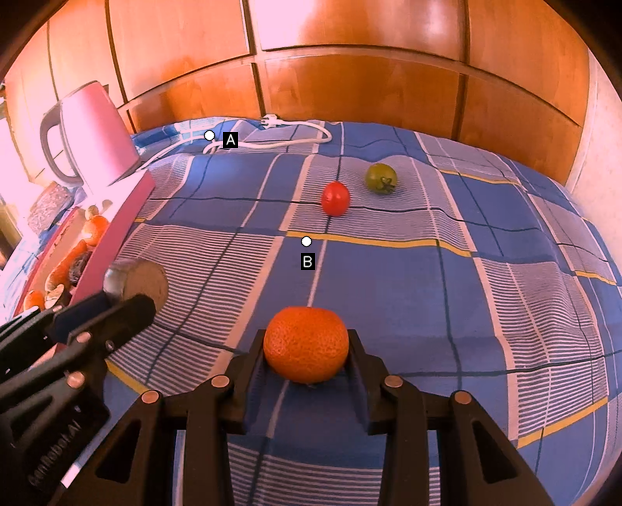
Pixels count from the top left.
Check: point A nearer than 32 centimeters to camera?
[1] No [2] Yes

1

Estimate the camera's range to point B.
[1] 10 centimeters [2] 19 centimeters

2

